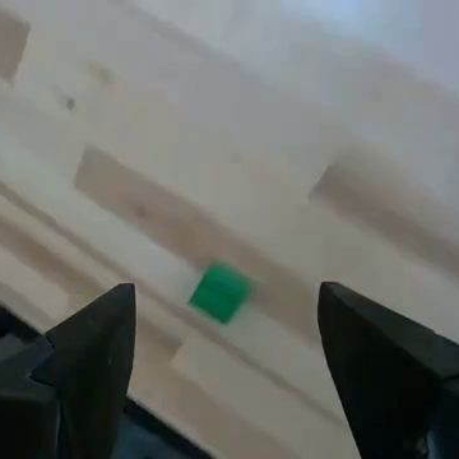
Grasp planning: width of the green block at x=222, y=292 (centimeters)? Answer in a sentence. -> The breadth of the green block at x=222, y=292 is about 3.2 cm.
